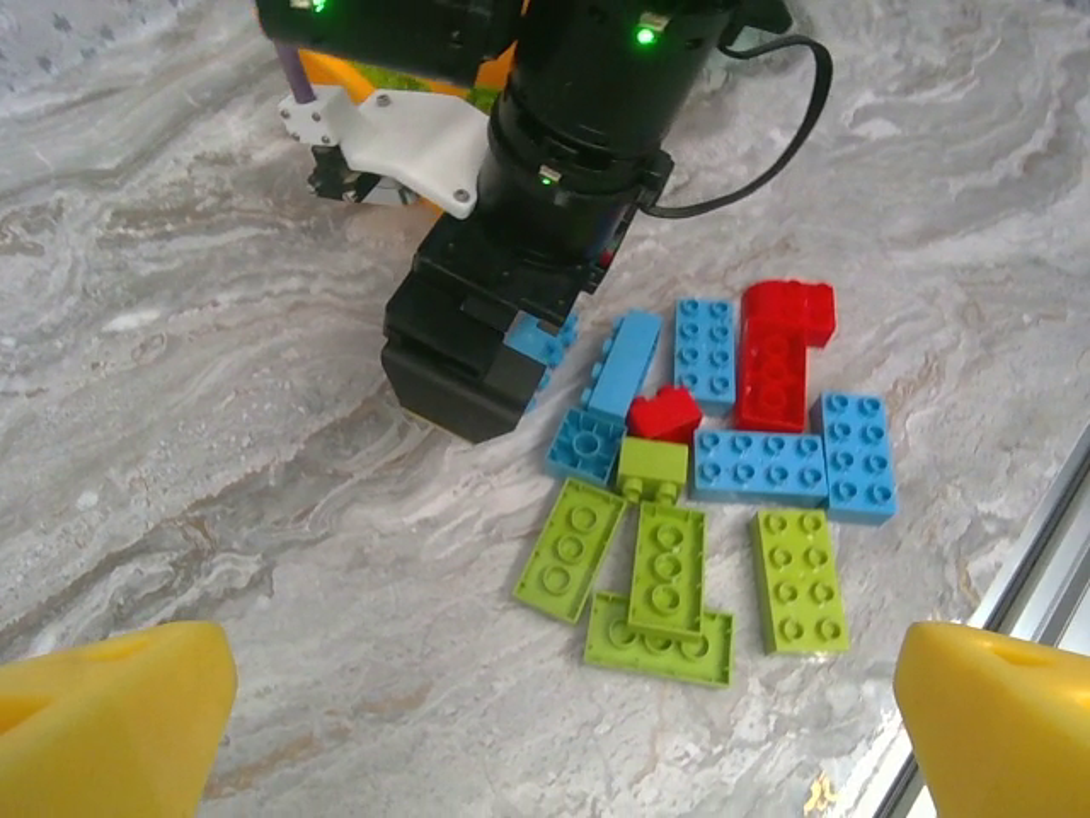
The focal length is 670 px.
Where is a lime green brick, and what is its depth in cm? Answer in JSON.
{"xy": [804, 621], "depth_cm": 29.0}
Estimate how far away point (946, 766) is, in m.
0.082
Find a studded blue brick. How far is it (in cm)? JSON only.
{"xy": [854, 425], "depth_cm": 33.5}
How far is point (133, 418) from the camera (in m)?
0.364
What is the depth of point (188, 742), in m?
0.084
